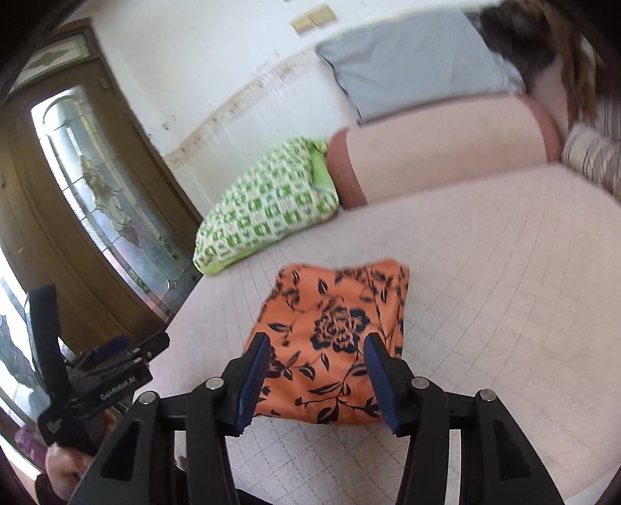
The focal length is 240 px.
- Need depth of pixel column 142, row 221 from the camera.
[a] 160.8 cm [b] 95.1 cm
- [b]
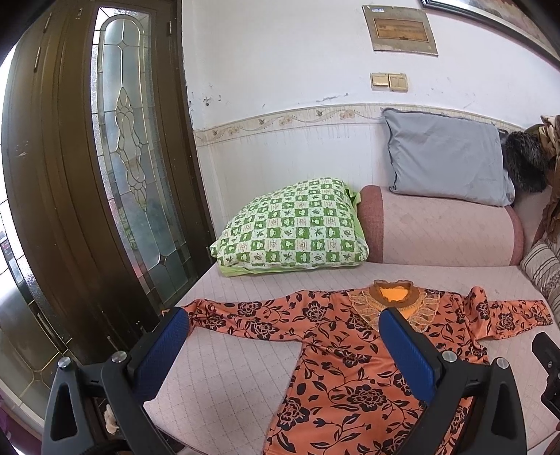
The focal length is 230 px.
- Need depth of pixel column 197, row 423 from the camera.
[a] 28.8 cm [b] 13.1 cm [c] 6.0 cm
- [a]
